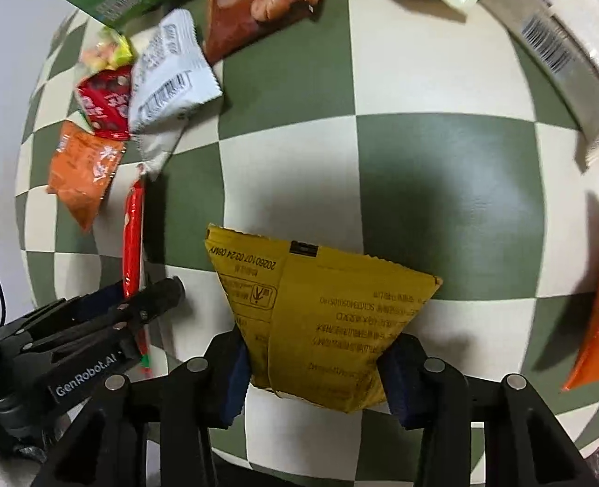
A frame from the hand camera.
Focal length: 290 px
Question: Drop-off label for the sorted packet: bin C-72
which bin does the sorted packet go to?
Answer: bin C-72

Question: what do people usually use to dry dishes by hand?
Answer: a dish towel

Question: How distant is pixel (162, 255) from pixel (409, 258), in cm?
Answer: ~15.8 centimetres

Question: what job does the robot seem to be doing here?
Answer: It seems to be picking up packaged snacks from a table.

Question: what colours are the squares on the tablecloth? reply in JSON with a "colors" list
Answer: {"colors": ["green", "white"]}

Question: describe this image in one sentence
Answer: A black gripper holds a wrapped packet over a checkered surface with other small packets scattered around and a second gripper at the left.

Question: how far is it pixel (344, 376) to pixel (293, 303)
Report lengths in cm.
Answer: ~3.1 centimetres

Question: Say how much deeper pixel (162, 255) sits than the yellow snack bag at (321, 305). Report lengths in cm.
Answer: ~10.1 centimetres

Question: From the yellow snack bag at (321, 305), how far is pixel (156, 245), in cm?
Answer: ~15.0 centimetres

